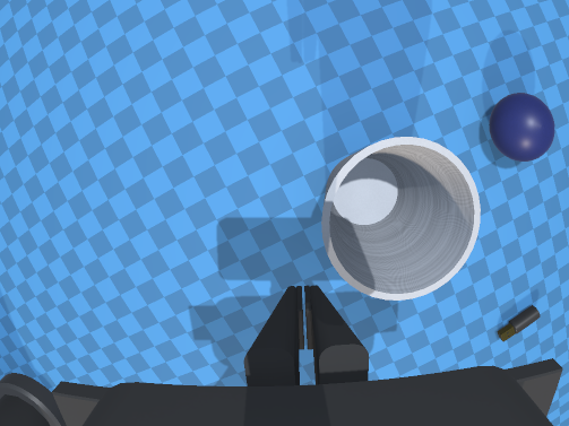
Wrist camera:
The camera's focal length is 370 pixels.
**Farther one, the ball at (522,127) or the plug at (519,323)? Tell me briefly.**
The plug, I'd say.

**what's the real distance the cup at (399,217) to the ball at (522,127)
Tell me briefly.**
About 8.9cm apart.

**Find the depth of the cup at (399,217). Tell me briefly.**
About 20.6cm.

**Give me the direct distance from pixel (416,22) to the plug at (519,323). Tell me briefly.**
Roughly 22.4cm in a straight line.

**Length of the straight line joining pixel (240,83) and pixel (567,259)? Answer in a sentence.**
The distance is about 27.1cm.

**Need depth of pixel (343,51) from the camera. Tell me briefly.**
About 20.5cm.

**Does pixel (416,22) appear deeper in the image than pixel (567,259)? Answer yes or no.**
No.

